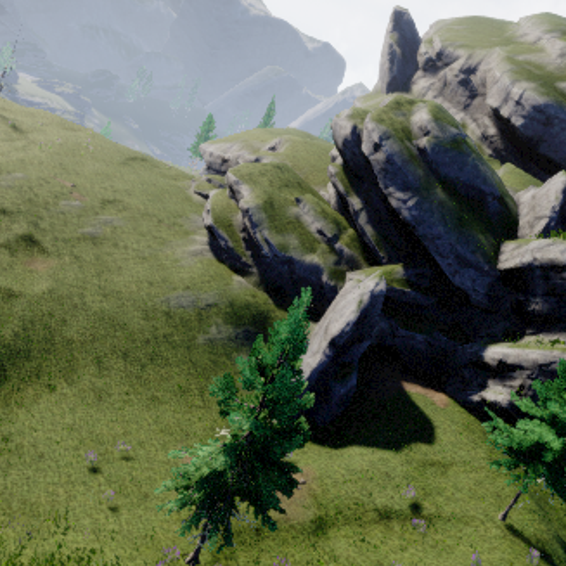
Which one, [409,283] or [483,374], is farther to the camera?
[409,283]

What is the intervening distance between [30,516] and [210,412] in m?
10.5

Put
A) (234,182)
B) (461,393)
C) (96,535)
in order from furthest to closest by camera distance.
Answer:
(234,182) > (461,393) > (96,535)

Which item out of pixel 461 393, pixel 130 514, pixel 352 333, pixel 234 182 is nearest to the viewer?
pixel 130 514

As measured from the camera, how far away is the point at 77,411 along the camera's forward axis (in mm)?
27725

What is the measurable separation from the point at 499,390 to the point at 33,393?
942 inches

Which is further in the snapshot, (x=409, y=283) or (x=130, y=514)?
(x=409, y=283)

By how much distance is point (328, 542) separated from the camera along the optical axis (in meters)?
23.6

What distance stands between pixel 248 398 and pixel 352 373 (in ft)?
45.9

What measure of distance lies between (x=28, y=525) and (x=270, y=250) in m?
22.6

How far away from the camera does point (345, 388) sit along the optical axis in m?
30.5

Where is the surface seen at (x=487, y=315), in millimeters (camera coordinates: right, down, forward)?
(12937, 1957, 34736)

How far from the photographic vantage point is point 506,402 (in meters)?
29.7

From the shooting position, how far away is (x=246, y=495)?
1852 cm

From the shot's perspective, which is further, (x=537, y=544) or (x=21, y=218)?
(x=21, y=218)

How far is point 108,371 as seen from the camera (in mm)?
30650

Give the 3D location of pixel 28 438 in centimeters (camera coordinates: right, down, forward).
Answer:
(-1095, 661, 2515)

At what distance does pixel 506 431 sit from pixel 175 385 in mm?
17253

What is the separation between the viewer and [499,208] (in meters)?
36.0

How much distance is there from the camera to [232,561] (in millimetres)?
21683

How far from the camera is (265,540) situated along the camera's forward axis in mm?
22958

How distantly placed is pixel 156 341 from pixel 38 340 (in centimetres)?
625

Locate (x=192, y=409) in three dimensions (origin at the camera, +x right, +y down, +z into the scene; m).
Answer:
(-4.69, 6.55, 30.29)
